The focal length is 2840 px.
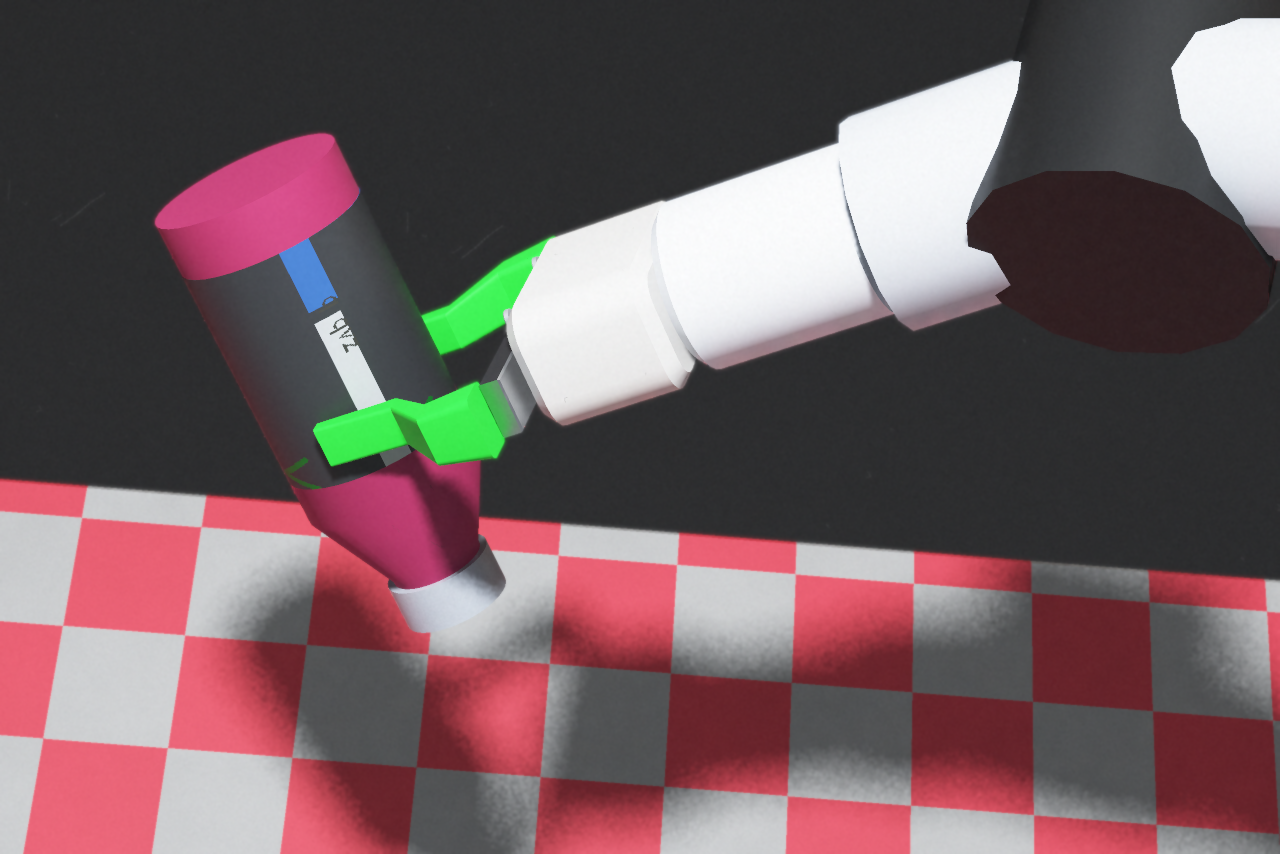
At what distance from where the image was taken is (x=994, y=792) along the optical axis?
3.340ft

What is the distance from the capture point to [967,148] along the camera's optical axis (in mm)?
678

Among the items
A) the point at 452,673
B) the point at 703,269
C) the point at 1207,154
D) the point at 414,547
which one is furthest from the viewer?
the point at 452,673

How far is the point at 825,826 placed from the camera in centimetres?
100.8

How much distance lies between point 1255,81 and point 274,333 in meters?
0.255

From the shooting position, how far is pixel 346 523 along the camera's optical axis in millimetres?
752

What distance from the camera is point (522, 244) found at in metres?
2.159

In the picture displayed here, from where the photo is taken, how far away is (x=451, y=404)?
27.56 inches

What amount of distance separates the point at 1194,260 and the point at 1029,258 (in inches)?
1.59

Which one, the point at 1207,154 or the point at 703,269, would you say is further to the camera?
the point at 703,269

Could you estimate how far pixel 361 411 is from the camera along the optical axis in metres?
0.732

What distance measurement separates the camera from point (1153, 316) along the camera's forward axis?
26.95 inches

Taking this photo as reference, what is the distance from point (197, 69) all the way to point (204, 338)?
246 mm

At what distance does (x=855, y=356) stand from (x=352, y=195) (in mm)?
1411

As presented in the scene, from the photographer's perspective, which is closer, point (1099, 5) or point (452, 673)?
point (1099, 5)

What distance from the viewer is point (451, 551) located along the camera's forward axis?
76.6 centimetres

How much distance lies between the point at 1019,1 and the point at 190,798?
57.54 inches

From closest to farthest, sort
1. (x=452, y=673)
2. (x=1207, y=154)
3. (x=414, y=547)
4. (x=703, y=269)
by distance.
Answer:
(x=1207, y=154), (x=703, y=269), (x=414, y=547), (x=452, y=673)

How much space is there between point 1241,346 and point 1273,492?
0.125 m

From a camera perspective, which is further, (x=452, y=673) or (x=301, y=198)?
(x=452, y=673)

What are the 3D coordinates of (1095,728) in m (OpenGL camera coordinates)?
(0.166, -0.110, -1.033)

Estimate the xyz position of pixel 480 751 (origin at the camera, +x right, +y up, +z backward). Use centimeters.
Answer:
(-5.7, -11.6, -101.4)

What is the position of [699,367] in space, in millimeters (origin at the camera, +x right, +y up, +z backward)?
(44, 44, -2115)
